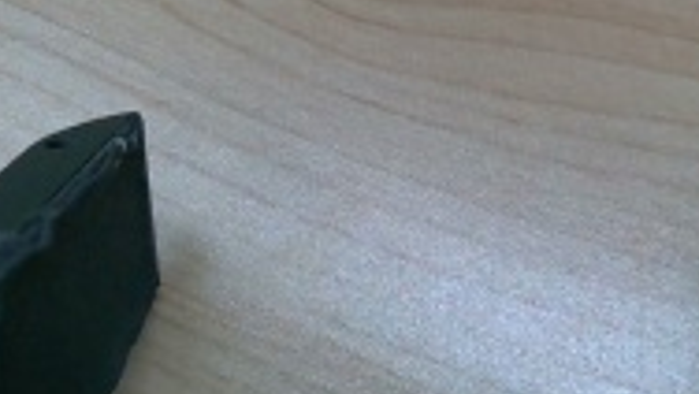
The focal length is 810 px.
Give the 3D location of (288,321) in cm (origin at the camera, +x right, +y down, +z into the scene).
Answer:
(-0.7, 1.5, 10.4)

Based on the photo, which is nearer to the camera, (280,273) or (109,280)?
(109,280)

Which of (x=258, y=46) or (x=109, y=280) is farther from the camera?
(x=258, y=46)

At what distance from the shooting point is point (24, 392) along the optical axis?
66 millimetres

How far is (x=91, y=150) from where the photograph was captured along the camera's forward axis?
8.0cm

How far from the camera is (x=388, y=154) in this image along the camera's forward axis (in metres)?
0.111

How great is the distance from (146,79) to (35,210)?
0.170 ft

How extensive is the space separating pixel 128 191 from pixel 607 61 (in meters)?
0.070

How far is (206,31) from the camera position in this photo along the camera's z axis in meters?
0.121

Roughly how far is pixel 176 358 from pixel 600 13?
7.7 cm

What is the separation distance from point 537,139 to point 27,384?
0.071 m

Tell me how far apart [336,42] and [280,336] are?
0.142 feet

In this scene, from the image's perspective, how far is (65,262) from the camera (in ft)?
0.236

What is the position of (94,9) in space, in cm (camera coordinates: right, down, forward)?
(-3.9, -2.9, 12.4)

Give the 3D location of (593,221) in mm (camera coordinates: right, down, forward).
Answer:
(32, 3, 106)

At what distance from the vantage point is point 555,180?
0.355 feet

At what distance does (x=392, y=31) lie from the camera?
119 millimetres

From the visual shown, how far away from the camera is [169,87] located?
0.118 metres

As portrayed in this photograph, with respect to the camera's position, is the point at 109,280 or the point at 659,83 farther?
the point at 659,83

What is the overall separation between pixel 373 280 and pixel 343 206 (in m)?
0.011

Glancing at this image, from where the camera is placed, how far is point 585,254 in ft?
0.342
